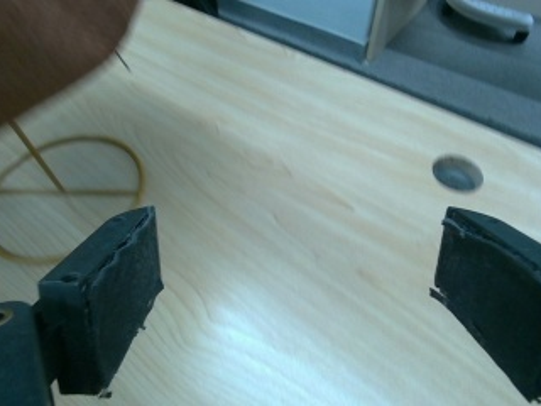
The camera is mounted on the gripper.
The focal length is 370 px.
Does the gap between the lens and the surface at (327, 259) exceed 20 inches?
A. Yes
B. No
B
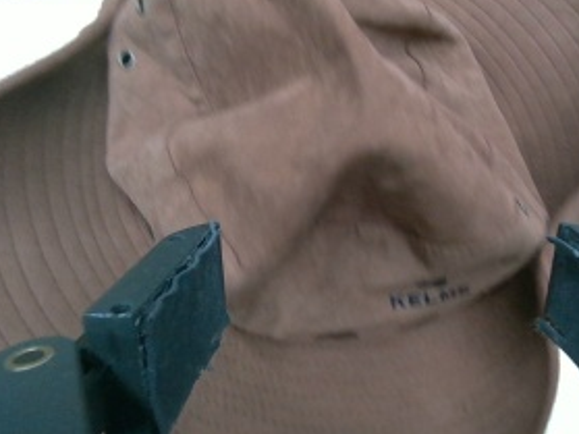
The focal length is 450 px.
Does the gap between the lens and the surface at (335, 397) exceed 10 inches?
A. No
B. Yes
A
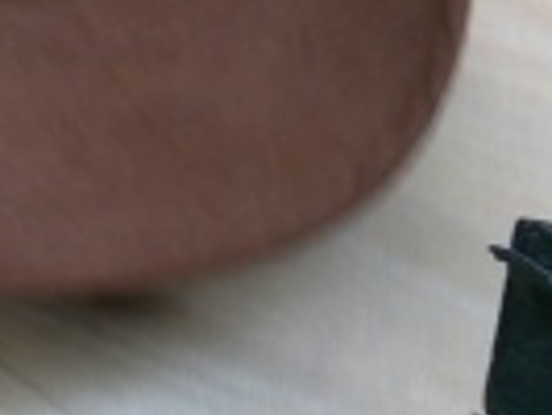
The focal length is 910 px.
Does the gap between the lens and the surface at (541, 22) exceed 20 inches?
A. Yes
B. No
B
